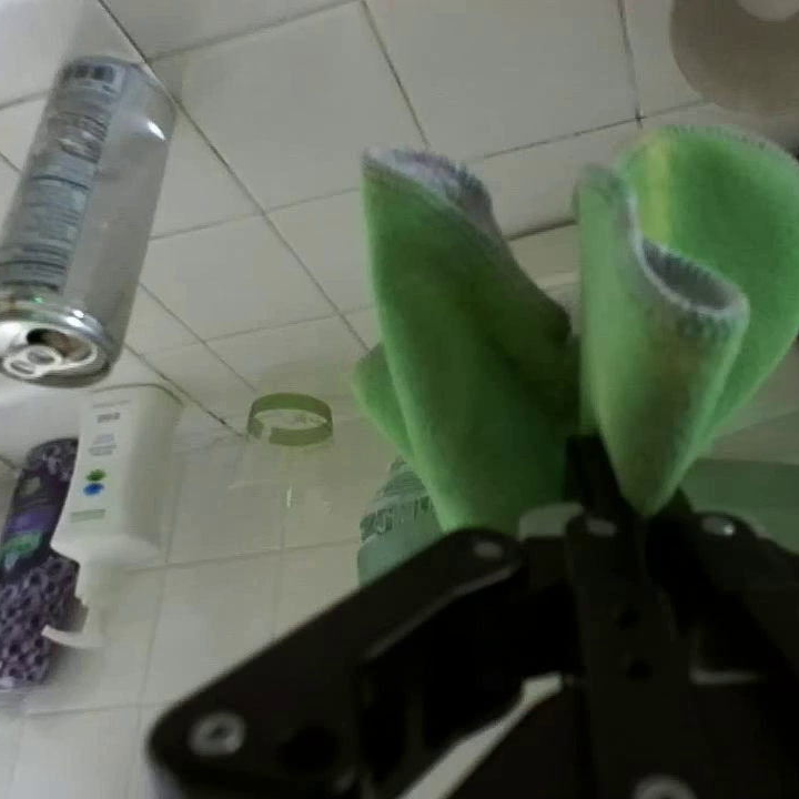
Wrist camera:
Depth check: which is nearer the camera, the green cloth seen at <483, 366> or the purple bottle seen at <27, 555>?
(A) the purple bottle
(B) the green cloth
B

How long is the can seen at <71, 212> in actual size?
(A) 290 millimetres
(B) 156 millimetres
B

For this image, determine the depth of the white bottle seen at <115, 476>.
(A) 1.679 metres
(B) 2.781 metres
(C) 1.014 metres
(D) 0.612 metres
D

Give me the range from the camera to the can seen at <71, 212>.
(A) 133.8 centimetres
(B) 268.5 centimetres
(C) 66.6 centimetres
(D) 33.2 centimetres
D

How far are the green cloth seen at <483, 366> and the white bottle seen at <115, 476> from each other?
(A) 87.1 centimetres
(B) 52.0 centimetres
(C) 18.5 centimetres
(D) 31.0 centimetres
B

